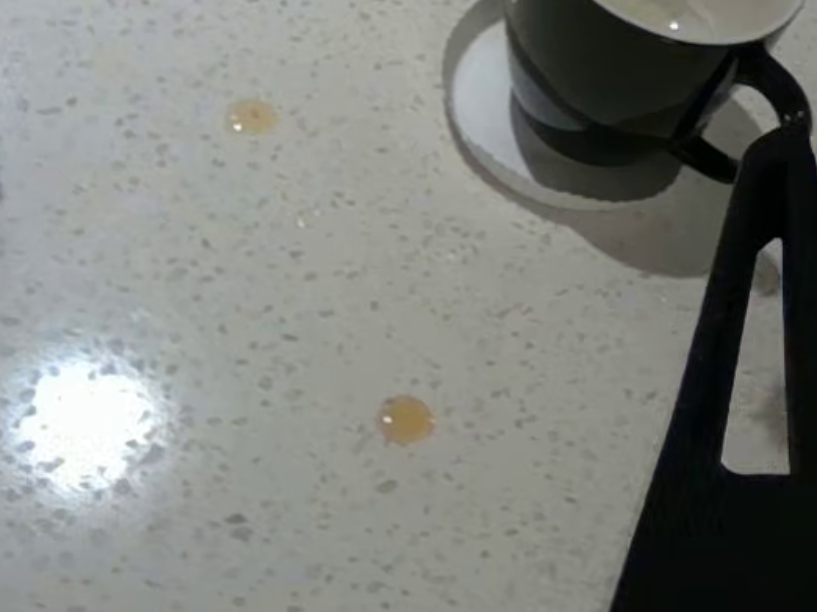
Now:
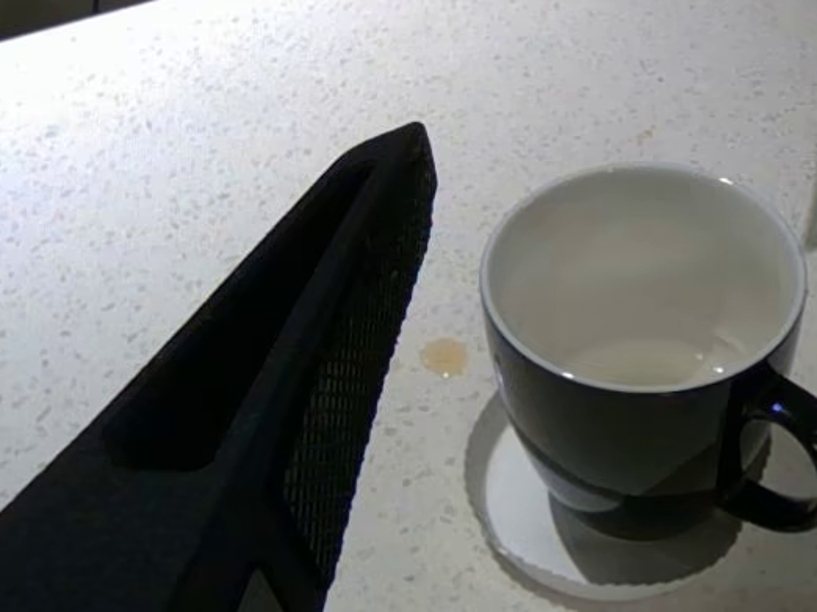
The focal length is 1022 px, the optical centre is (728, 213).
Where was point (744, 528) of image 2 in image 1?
[682, 172]
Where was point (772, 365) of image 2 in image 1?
[765, 46]
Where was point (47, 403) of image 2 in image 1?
out of view
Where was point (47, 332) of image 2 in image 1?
out of view
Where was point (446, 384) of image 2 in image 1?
out of view
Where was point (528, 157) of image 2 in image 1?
out of view
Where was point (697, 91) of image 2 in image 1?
out of view
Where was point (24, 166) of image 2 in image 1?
out of view
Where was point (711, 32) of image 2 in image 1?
out of view
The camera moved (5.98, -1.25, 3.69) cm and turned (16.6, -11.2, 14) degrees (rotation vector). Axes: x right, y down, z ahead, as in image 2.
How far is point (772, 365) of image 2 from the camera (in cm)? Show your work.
Match in image 1: (765, 46)
Lens distortion: small
With the camera's turn undone = (765, 46) rotated by (-16.6, 11.2, -14) degrees = (961, 313)
Parallax in x = 961 − 772 = 189 px
Pixels from centre = 961 − 728 = 233 px
Depth = (focal length × move right − pixels from centre × move ahead) / parallax = (1022 × 5.98 − 233 × 3.69) / 189 = (6111.56 − 859.77) / 189 = 5251.79 / 189 = 27.8 cm
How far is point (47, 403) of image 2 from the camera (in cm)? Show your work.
Match in image 1: out of view, so can't triangulate
Depth by eye ≈ 35.4 cm
